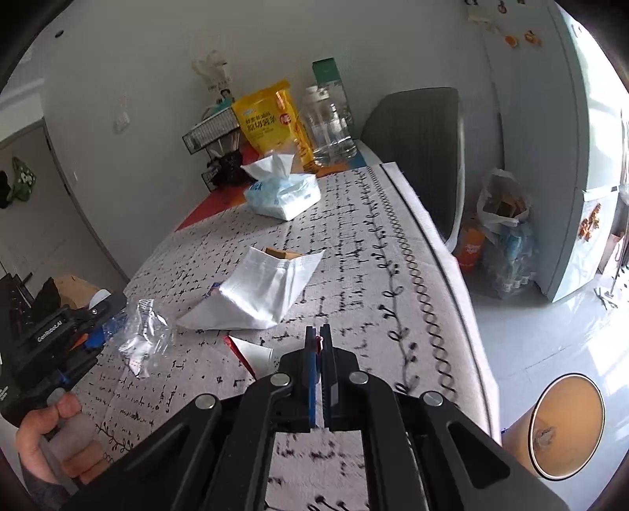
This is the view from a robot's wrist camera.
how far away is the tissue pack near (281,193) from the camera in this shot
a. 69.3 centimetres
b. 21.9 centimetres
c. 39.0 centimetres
c

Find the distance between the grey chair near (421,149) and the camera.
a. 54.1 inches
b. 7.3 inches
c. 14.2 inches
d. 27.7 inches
d

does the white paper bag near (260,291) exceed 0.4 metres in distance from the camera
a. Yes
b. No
b

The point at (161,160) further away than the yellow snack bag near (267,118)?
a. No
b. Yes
b

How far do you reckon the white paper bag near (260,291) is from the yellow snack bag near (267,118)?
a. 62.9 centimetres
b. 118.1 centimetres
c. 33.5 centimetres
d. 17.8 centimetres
a

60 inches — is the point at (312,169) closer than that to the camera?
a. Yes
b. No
a

